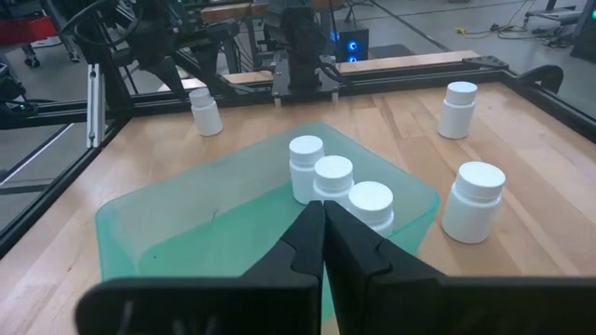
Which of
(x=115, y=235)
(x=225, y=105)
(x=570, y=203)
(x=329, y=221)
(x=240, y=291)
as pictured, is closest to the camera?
(x=240, y=291)

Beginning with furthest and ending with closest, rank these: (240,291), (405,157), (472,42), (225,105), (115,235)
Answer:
1. (472,42)
2. (225,105)
3. (405,157)
4. (115,235)
5. (240,291)

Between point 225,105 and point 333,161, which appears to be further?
point 225,105

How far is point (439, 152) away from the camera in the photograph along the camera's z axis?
1.342ft

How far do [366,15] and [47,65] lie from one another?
4.204m

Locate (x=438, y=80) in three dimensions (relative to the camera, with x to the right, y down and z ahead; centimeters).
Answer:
(26.5, -16.5, 56.8)

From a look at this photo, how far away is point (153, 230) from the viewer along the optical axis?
31.4 centimetres

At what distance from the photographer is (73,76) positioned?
3.291 meters

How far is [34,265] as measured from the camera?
1.040ft

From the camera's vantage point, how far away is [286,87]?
57.5 centimetres

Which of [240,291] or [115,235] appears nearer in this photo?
[240,291]

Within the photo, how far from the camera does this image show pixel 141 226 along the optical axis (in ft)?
1.001

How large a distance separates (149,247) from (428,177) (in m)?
0.328

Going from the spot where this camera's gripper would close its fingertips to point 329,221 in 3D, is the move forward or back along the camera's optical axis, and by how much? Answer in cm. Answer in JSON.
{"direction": "back", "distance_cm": 1.7}

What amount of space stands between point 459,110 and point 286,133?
23.7 cm

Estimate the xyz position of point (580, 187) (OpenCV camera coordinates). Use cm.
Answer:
(31.1, 2.1, 33.1)

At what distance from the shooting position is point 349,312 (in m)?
0.079

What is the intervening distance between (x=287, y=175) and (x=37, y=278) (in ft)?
0.917

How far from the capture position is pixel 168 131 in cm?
53.6

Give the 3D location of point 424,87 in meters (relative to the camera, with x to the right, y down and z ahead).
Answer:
(0.241, -0.152, 0.574)

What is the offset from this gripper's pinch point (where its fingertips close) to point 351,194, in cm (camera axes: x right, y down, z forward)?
(3.5, 0.4, 14.4)

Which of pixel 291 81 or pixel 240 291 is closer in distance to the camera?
pixel 240 291

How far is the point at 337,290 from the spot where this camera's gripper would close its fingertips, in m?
0.027

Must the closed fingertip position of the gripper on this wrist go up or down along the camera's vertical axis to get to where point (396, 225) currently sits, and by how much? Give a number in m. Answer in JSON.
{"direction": "down", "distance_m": 0.033}

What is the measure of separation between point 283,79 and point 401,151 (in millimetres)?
292

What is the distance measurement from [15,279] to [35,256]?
0.091 feet

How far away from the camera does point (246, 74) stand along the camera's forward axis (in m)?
0.715
